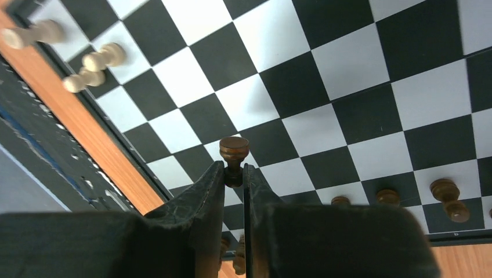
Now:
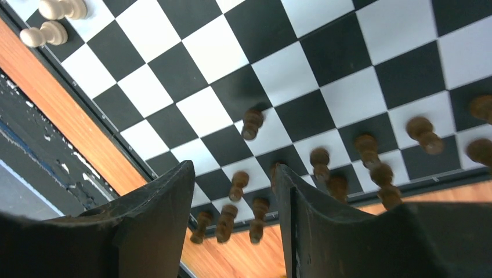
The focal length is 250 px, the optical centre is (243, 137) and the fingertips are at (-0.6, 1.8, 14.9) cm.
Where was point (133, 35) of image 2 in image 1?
[167, 84]
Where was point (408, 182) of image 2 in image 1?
[427, 234]
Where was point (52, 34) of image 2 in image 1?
[91, 78]
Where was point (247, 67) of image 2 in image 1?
[277, 121]
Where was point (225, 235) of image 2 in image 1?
[243, 267]
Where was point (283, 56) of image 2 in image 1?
[314, 114]
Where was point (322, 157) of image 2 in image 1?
[343, 203]
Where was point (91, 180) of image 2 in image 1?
[113, 197]
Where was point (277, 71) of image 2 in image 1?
[307, 127]
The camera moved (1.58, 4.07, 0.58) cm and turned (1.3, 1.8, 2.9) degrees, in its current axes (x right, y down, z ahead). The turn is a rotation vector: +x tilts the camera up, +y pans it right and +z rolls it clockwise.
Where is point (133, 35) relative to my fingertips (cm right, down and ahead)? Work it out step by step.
In image 1: (167, 84)
Lens distortion: small
With the camera's turn undone = (167, 84) rotated by (-1.3, -1.8, -2.9) degrees = (156, 94)
Disparity in y = 94 - 35 = 59 px
Pixels from centre = 94 - 137 = -43 px
Depth = (focal length * move down - pixels from centre * move ahead) / disparity = (250 * 4.07 - (-43) * 0.58) / 59 = (1017.5 - (-24.94)) / 59 = 1042.44 / 59 = 17.7 cm
Right of the camera: about -7.9 cm
Down from the camera: about -7.3 cm
From the fingertips = (right, down, depth) - fingertips = (-7.9, -7.3, 17.7) - (-0.6, 1.8, 14.9) = (-7.3, -9.1, 2.8) cm
Between the fingers? no
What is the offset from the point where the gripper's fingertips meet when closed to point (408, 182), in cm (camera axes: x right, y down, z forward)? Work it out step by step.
In image 1: (427, 234)
Lens distortion: small
With the camera's turn undone = (427, 234) rotated by (-1.3, -1.8, -2.9) degrees = (421, 229)
Disparity in y = 229 - 182 = 47 px
Pixels from centre = 229 - 137 = 92 px
Depth = (focal length * move down - pixels from centre * move ahead) / disparity = (250 * 4.07 - 92 * 0.58) / 47 = (1017.5 - 53.36) / 47 = 964.14 / 47 = 20.5 cm
Right of the camera: about 13.7 cm
Down from the camera: about 3.8 cm
From the fingertips = (right, down, depth) - fingertips = (13.7, 3.8, 20.5) - (-0.6, 1.8, 14.9) = (14.3, 2.0, 5.6) cm
Between the fingers? no
